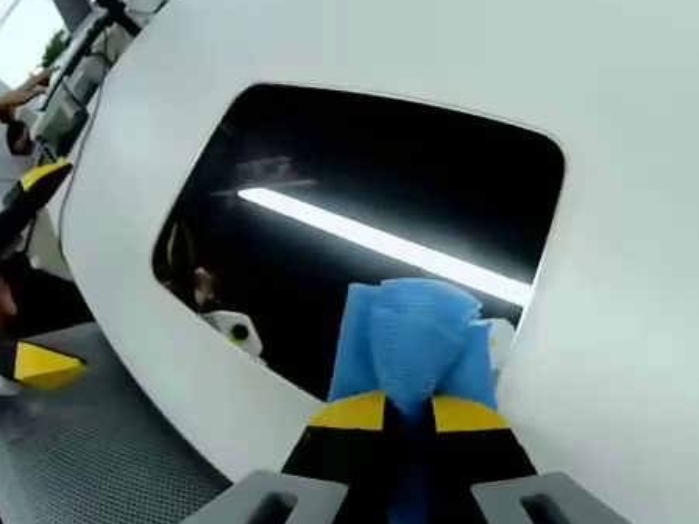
Operator: distance from camera to pixel [478, 256]?
Robot: 131 millimetres
Operator: Measure the straight-line distance from pixel [478, 256] to pixel [645, 228].
Robot: 88 millimetres
Operator: So how far is pixel [326, 181] from pixel [656, 262]?
Robot: 172 millimetres
Operator: Is pixel [326, 181] in excess of 70 millimetres from the lens? Write 1 for yes and 0 for no.
Robot: 1
Operator: camera to pixel [273, 222] distance pls
Robot: 174 millimetres
Operator: How far away does pixel [269, 33] sit from the point where this was shot?
Robot: 245 millimetres
